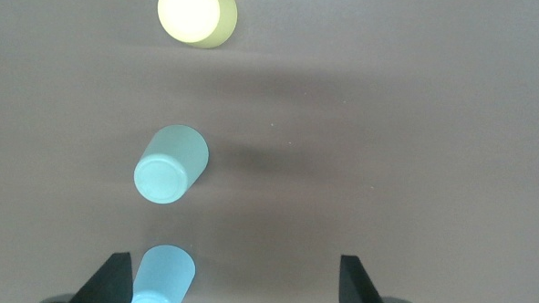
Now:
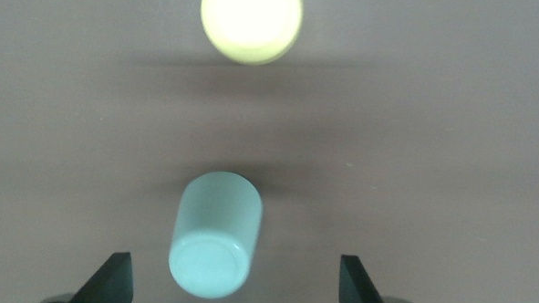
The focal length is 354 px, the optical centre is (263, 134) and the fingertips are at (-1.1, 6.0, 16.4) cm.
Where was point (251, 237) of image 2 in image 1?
[197, 170]
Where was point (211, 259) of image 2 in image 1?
[162, 176]
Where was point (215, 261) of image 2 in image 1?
[166, 177]
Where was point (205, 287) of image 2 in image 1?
[157, 196]
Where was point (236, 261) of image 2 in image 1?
[179, 179]
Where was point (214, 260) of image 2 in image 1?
[165, 176]
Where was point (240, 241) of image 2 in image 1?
[185, 168]
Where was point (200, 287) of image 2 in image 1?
[154, 195]
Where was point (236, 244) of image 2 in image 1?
[182, 169]
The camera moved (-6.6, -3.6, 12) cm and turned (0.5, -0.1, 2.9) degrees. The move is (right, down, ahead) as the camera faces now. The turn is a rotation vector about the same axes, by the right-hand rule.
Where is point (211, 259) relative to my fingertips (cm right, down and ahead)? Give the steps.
Same point in image 1: (162, 176)
Lens distortion: small
Without the rotation = (162, 176) rotated by (-0.5, 0.1, -2.9) degrees = (165, 184)
Parallax in y = 184 - 259 = -75 px
Pixels from centre = 184 - 134 = 50 px
Depth = (focal length · move down - pixels from centre · move ahead) / parallax = (354 · (-3.6) - 50 · 12) / (-75) = (-1274.4 - 600) / (-75) = -1874.4 / (-75) = 25.0 cm
Right of the camera = (x - centre x) · depth / focal length = (211 - 263) · 25.0 / 354 = -3.7 cm
Down from the camera = (y - centre y) · depth / focal length = (259 - 134) · 25.0 / 354 = 8.8 cm
Offset = (right, down, depth) - fingertips = (-3.7, 8.8, 25.0) - (-1.1, 6.0, 16.4) = (-2.6, 2.8, 8.6) cm
Is that point where the fingertips would close? no
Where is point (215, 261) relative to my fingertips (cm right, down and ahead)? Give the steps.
Same point in image 1: (166, 177)
Lens distortion: small
Without the rotation = (166, 177) rotated by (-0.5, 0.1, -2.9) degrees = (169, 185)
Parallax in y = 185 - 261 = -76 px
Pixels from centre = 185 - 134 = 51 px
Depth = (focal length · move down - pixels from centre · move ahead) / parallax = (354 · (-3.6) - 51 · 12) / (-76) = (-1274.4 - 612) / (-76) = -1886.4 / (-76) = 24.8 cm
Right of the camera = (x - centre x) · depth / focal length = (215 - 263) · 24.8 / 354 = -3.4 cm
Down from the camera = (y - centre y) · depth / focal length = (261 - 134) · 24.8 / 354 = 8.9 cm
Offset = (right, down, depth) - fingertips = (-3.4, 8.9, 24.8) - (-1.1, 6.0, 16.4) = (-2.3, 2.9, 8.4) cm
Is that point where the fingertips would close? no
